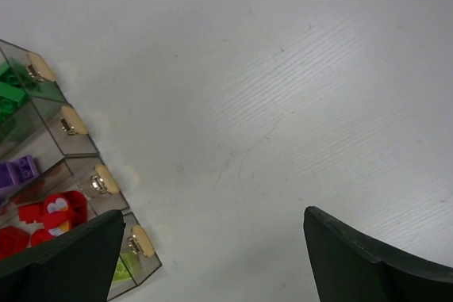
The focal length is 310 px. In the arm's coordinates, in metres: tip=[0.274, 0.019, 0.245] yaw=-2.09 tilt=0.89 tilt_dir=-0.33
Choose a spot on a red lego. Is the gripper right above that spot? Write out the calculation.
Red lego: pixel (13, 239)
Going straight down, the gripper lands at: (264, 189)
Offset right in the picture ≈ -0.333 m
Offset up in the picture ≈ -0.066 m
Picture right, in the arm's axes = (cos(yaw), sin(yaw)) = (cos(-2.09), sin(-2.09)) = (-0.496, -0.868)
Picture up, in the arm's axes = (-sin(yaw), cos(yaw)) = (0.868, -0.496)
Move = offset right × picture right + offset up × picture up = -0.333 × (-0.496, -0.868) + (-0.066) × (0.868, -0.496) = (0.108, 0.322) m
Target = tip + move = (0.274, 0.019) + (0.108, 0.322) = (0.382, 0.341) m
Distance to move = √(0.108² + 0.322²) = 0.340 m
Lined up (within 0.02 m)? 0.340 ≥ 0.02, so no
